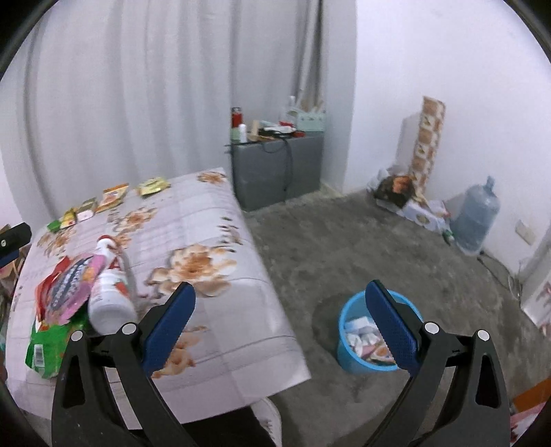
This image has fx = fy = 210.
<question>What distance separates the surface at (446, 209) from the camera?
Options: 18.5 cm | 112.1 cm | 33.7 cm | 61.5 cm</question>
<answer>112.1 cm</answer>
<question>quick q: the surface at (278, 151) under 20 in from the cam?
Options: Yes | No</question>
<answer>No</answer>
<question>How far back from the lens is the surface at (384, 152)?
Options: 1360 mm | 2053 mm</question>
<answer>1360 mm</answer>
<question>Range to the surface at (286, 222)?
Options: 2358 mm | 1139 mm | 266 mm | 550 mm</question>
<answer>1139 mm</answer>
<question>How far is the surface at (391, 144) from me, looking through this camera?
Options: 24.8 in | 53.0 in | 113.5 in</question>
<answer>53.0 in</answer>
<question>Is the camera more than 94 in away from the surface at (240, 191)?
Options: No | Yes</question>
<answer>No</answer>
